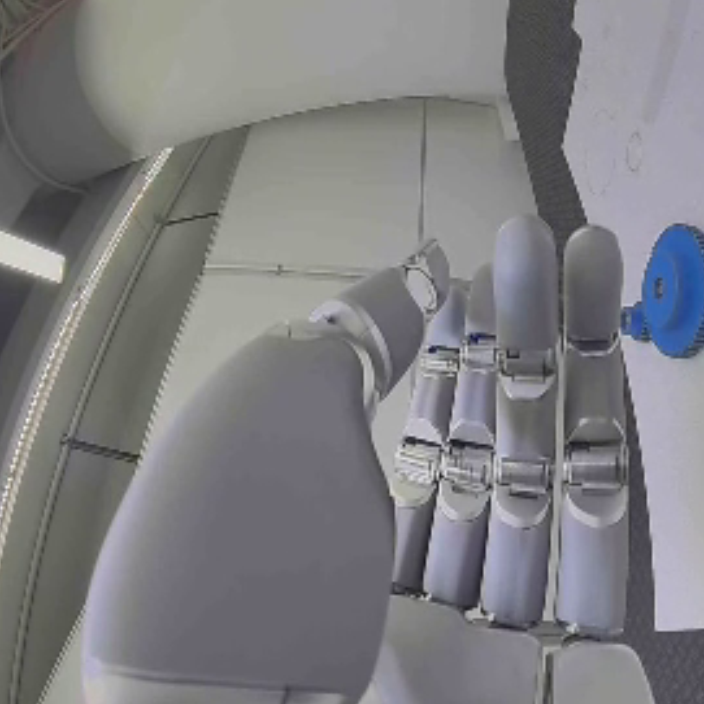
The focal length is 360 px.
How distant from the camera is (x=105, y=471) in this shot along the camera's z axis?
5.502ft

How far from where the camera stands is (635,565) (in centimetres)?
18.3

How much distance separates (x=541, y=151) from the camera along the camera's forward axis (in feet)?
1.34

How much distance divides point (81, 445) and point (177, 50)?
70.21 inches

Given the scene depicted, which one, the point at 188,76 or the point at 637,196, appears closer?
the point at 637,196

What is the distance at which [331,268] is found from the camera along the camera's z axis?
1392 mm

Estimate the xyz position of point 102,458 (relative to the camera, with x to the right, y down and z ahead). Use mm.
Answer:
(-1449, 466, 1712)

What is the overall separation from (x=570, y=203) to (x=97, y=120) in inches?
79.42

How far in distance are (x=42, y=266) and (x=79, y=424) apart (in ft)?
3.25

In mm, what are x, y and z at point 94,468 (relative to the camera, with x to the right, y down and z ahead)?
(-1490, 511, 1679)

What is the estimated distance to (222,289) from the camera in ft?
4.71

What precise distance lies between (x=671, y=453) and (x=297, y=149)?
1586 mm

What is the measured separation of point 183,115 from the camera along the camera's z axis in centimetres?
139.5

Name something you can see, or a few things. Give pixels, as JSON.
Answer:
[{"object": "toothed wheel", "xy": [681, 292]}]

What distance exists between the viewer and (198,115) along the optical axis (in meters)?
1.40

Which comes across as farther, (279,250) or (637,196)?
(279,250)

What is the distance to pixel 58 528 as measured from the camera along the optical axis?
1489mm

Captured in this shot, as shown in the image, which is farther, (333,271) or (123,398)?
(123,398)
